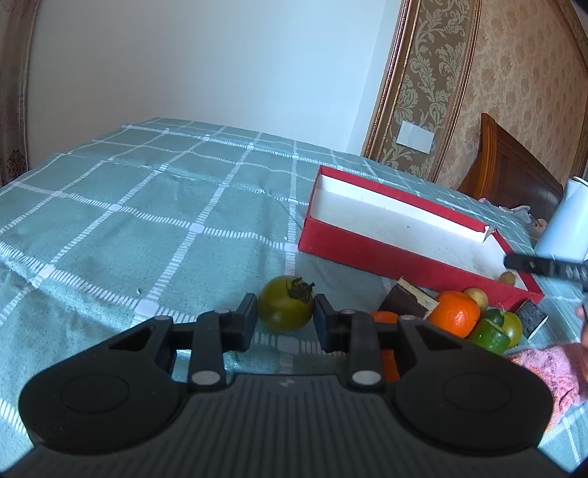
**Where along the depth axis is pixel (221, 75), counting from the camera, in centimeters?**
72.5

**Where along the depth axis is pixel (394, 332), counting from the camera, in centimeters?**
9.2

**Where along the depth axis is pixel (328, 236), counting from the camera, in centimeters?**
22.6

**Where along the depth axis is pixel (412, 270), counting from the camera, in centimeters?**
22.5

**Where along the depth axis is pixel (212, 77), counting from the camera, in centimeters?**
72.3

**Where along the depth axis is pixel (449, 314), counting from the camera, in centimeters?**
16.7

